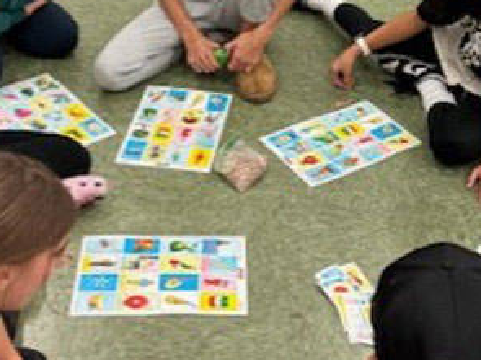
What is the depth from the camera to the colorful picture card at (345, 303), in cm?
202.5
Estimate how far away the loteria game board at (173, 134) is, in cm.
247.9
